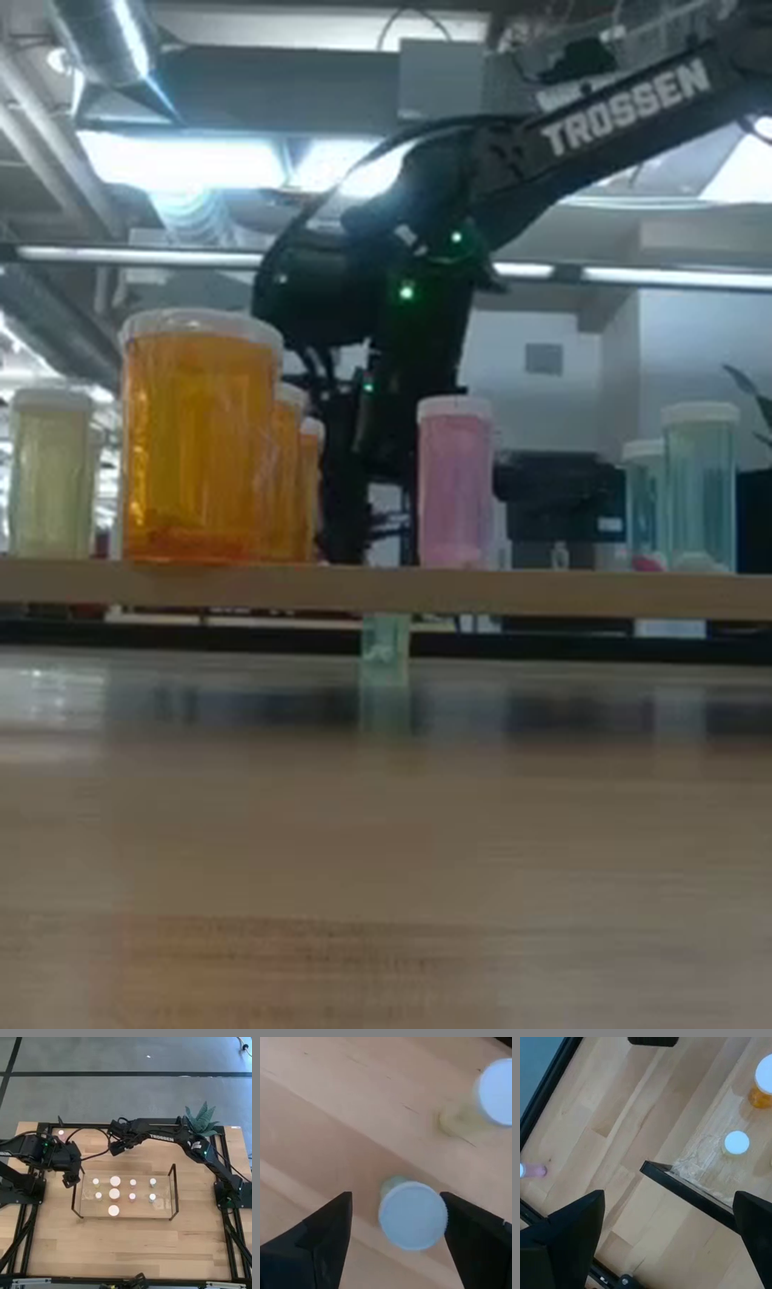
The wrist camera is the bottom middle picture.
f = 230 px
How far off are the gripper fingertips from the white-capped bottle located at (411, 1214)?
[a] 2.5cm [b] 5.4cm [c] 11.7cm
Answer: a
